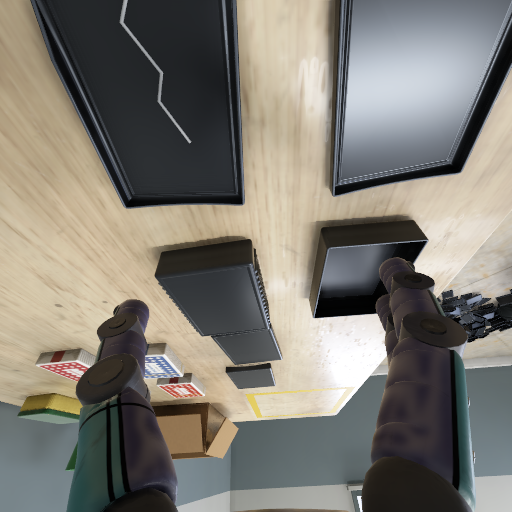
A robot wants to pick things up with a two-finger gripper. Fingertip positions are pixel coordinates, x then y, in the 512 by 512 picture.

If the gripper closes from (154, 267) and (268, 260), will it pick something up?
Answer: Yes

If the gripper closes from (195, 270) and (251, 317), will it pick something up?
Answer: No

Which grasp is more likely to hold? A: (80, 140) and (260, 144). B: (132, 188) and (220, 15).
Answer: A

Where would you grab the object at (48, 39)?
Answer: [[71, 131], [264, 128]]

